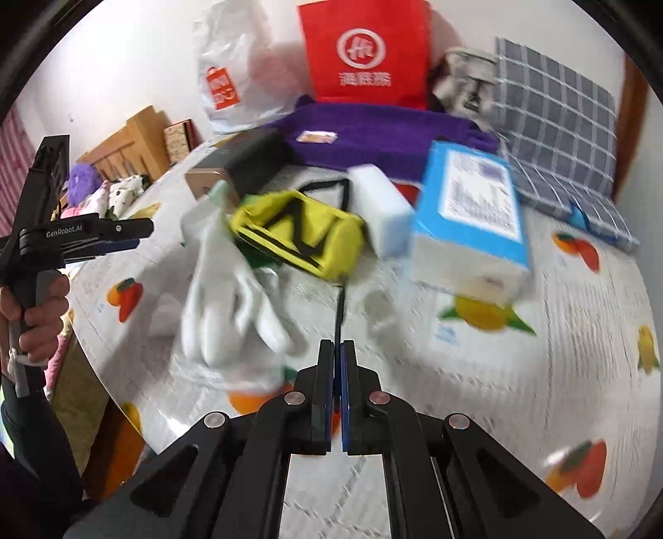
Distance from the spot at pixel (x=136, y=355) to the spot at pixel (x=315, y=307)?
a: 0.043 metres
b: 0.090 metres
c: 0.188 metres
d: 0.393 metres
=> c
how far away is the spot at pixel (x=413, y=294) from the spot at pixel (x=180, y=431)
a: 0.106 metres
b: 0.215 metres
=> b
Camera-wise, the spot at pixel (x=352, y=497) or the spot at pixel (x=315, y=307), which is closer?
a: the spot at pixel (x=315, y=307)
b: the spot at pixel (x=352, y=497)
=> b
